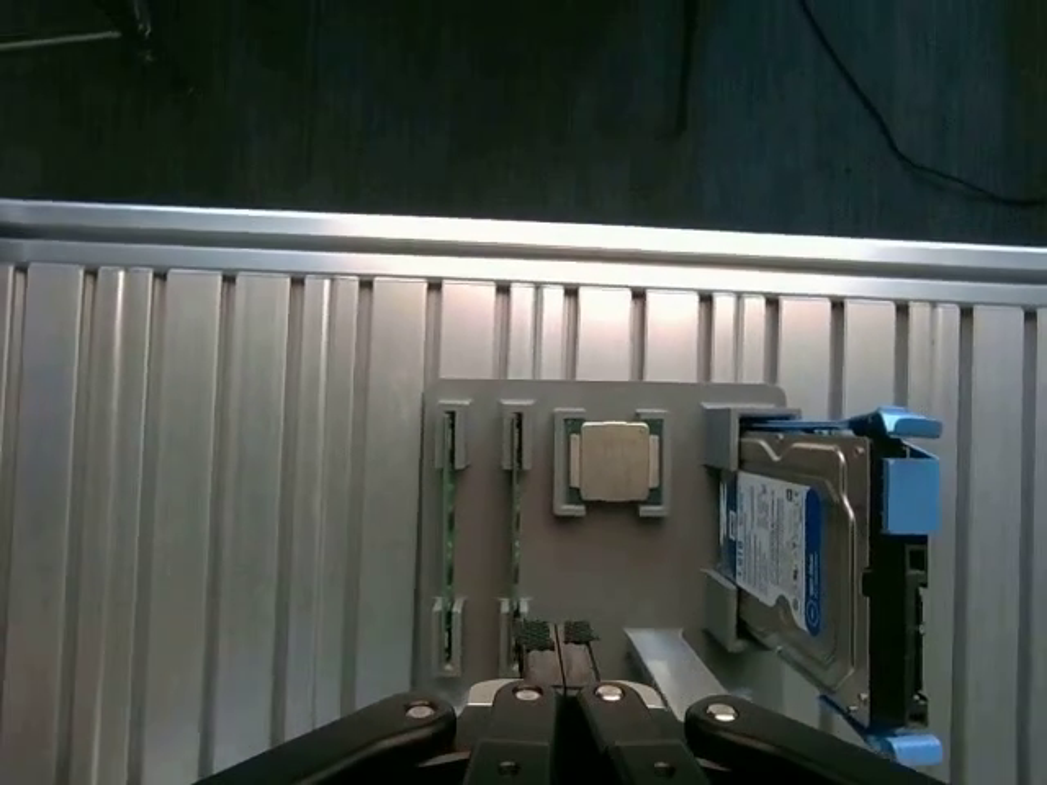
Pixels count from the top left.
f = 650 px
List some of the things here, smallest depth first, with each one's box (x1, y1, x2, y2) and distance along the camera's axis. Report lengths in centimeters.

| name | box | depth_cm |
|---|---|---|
| hard disk drive | [721, 432, 870, 710] | 27.1 |
| gray plastic board | [416, 379, 785, 700] | 36.5 |

